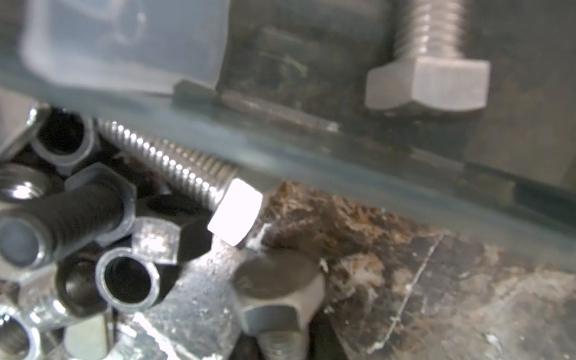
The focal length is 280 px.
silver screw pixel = <278, 297>
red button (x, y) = not in view
